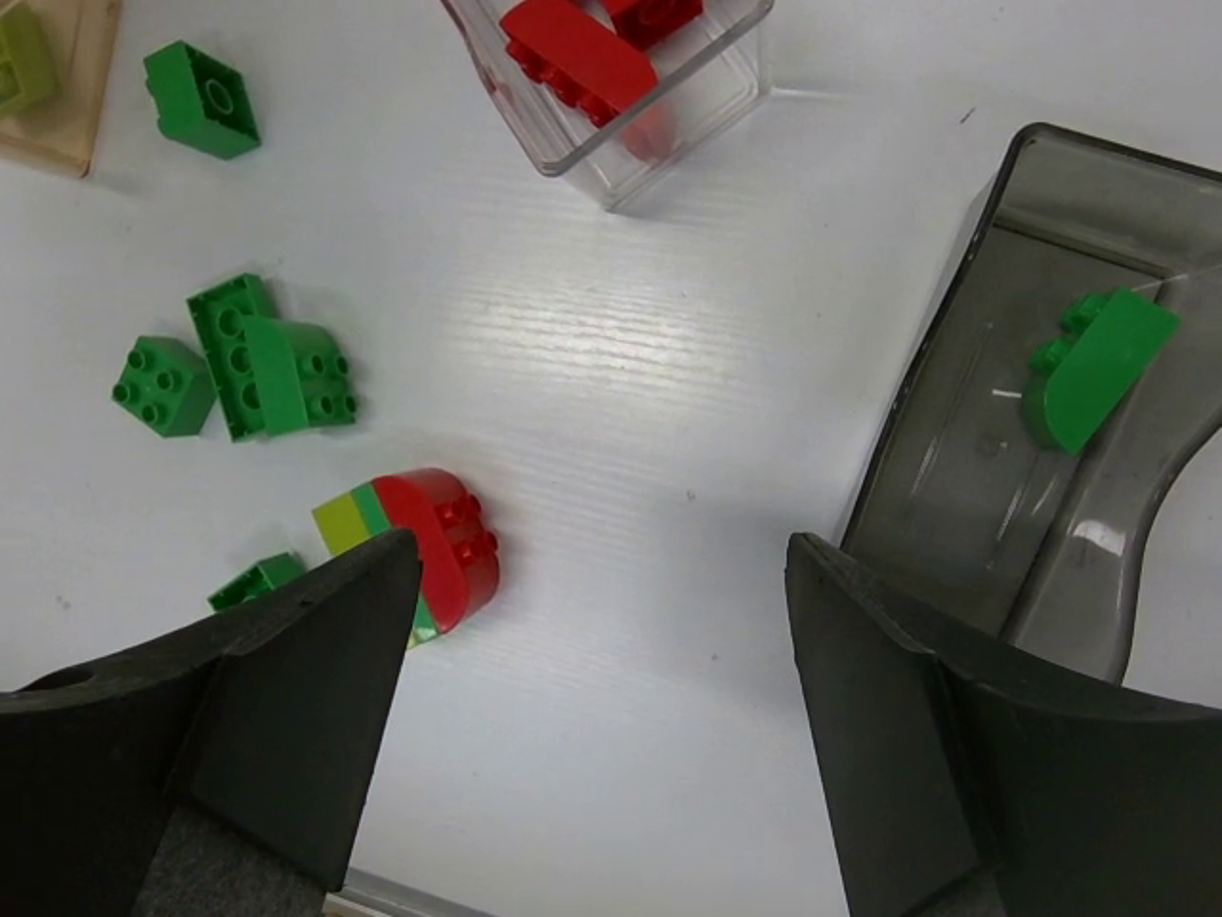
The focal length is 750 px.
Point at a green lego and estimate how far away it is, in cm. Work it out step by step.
Position in the image: (201, 96)
Edges: (158, 113), (245, 88)
Apparent size = √((245 − 158)² + (113 − 88)²) = 91 px
Real size ≈ 3.7 cm
Distance from the camera = focal length × real size ÷ apparent size = 750 × 3.7 ÷ 91 = 30.5 cm
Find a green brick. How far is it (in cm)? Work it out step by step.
Position in the image: (298, 363)
Edges: (290, 321), (313, 427)
Apparent size = √((313 − 290)² + (427 − 321)²) = 108 px
Real size ≈ 4.3 cm
Distance from the camera = focal length × real size ÷ apparent size = 750 × 4.3 ÷ 108 = 29.9 cm
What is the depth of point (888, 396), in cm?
26.3
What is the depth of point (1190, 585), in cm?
24.6
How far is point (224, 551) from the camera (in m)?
0.330
